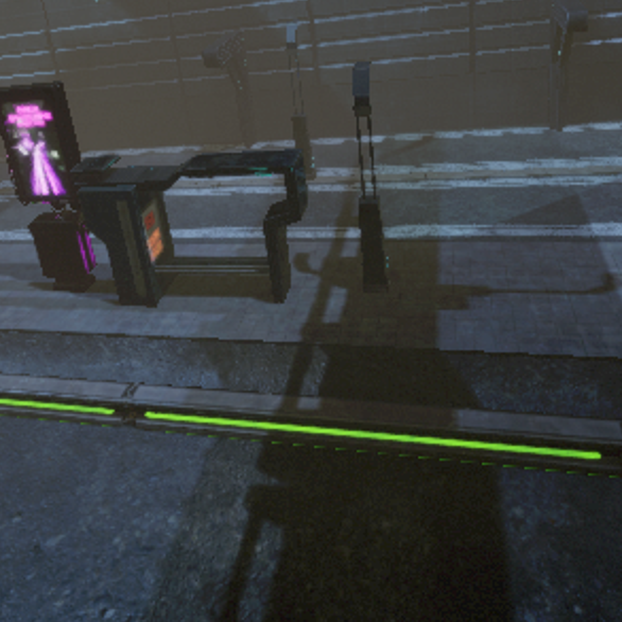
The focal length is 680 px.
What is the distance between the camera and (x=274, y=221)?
16.5 m

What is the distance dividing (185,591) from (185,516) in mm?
1561

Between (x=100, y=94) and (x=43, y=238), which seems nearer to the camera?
(x=43, y=238)

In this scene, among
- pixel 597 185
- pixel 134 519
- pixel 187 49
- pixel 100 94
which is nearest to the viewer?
pixel 134 519

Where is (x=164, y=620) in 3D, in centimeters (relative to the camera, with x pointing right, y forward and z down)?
(-251, 1192, 494)

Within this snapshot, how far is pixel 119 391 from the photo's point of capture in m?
15.8

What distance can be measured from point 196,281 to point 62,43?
16.2m

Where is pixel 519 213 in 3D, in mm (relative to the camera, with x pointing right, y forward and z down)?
(5919, 20857, -3040)

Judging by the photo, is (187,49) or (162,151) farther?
(162,151)

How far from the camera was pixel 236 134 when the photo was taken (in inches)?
1150

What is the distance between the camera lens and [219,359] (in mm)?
16656

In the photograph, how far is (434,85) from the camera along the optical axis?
26790 millimetres

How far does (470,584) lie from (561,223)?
36.8ft

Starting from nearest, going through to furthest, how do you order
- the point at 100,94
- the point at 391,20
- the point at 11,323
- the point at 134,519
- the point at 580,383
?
1. the point at 134,519
2. the point at 580,383
3. the point at 11,323
4. the point at 391,20
5. the point at 100,94

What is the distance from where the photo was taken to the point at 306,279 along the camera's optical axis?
735 inches

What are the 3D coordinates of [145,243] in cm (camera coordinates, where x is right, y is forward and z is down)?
(-436, 1720, -181)

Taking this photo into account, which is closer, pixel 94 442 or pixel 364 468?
pixel 364 468

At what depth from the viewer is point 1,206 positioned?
25.6m

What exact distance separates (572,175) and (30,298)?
56.9 feet

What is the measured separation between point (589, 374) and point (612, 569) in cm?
400

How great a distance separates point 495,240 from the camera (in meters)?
19.6

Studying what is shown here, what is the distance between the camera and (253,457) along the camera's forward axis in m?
14.8

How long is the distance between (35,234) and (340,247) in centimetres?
880
